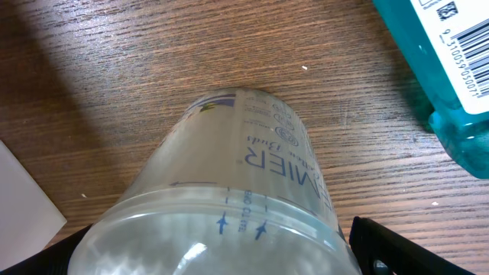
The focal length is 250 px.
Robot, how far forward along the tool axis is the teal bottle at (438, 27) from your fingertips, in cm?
0.9 cm
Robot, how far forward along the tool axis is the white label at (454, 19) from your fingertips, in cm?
0.7 cm
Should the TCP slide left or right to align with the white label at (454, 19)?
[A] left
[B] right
B
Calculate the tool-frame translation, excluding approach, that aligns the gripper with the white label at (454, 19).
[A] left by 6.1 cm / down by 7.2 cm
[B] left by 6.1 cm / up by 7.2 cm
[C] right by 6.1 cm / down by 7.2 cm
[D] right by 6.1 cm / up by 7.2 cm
D
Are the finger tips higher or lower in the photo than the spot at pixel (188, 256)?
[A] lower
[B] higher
B
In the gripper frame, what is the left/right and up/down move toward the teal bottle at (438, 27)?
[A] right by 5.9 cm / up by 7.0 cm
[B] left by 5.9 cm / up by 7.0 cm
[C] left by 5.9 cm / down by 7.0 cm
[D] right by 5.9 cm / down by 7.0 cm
A
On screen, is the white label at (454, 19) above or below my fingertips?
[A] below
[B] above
B
